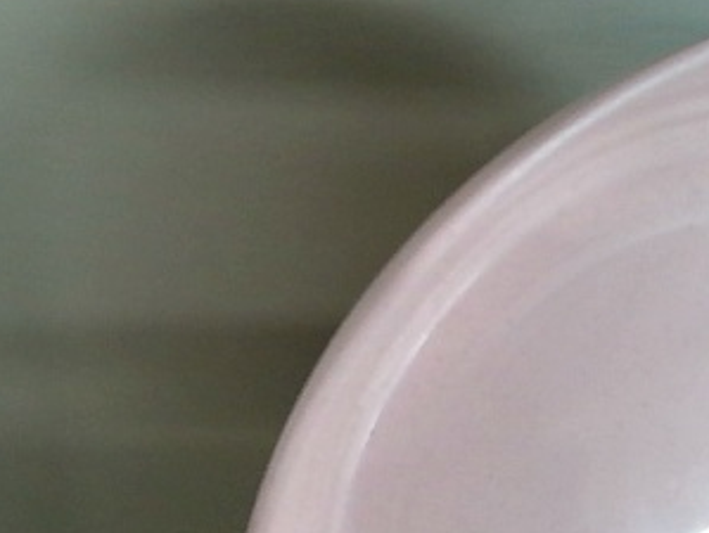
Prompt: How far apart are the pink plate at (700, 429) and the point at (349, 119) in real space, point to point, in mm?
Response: Around 118 mm, point to point.

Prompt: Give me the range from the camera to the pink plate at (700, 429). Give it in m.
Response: Roughly 0.20 m.

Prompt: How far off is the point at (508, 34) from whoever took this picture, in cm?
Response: About 25 cm.

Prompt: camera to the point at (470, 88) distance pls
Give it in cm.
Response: It's roughly 25 cm from the lens.

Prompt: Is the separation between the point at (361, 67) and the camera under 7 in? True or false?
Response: false

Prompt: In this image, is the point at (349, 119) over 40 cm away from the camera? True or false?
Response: false

